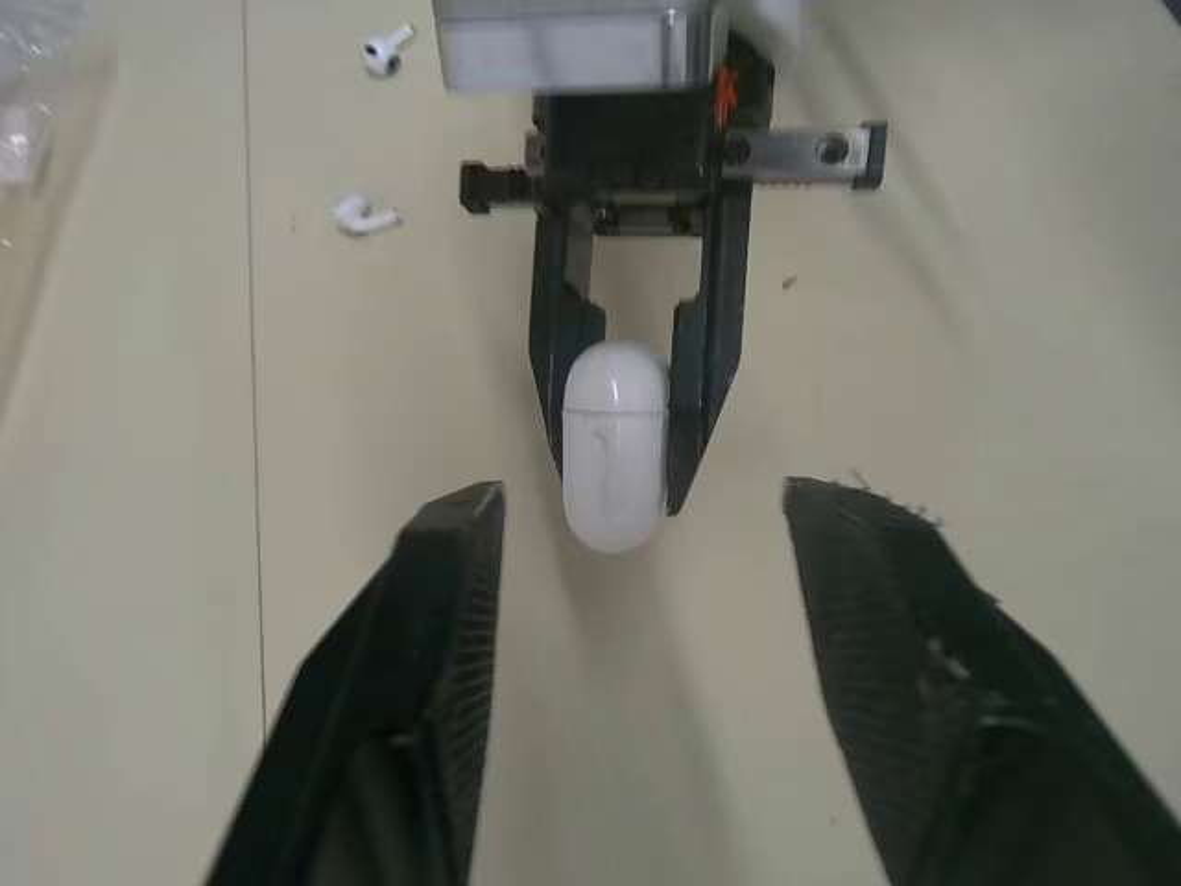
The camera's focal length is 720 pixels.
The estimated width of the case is 22 mm.
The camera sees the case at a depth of 150 mm.
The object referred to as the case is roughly 45 mm long.
